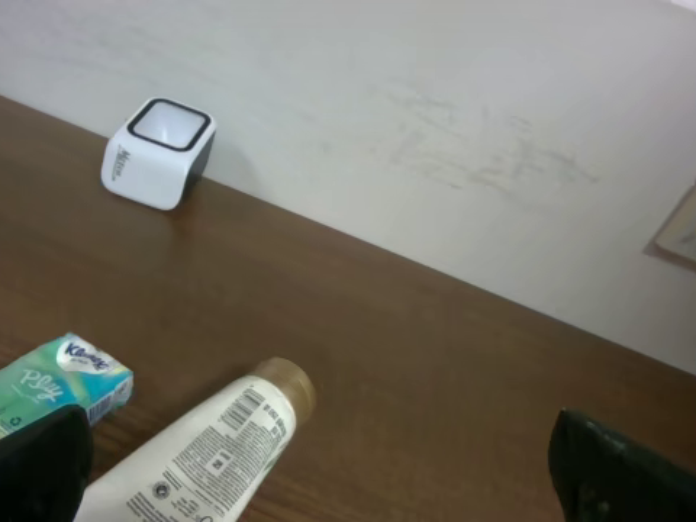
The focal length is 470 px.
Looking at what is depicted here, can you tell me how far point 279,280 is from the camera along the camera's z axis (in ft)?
1.562

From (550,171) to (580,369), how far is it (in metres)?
0.232

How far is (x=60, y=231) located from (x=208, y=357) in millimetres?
195

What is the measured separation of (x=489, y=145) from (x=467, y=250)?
13.7cm

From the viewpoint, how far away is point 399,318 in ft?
1.644

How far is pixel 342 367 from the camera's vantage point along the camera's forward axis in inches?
15.58

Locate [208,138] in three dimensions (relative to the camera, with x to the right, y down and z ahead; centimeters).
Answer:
(-16.1, -14.1, 53.1)

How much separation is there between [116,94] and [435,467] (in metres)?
0.582

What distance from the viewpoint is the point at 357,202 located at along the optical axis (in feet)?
2.041

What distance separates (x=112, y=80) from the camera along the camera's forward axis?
1.951ft

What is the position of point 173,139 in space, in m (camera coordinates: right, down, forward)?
(-0.195, -0.135, 0.511)

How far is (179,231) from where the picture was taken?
0.485 m

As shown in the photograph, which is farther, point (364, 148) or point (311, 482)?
point (364, 148)

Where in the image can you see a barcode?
[239, 413]

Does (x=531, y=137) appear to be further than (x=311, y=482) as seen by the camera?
Yes

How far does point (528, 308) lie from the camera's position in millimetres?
645

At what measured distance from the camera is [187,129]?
1.737 ft

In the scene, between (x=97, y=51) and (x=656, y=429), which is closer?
(x=656, y=429)
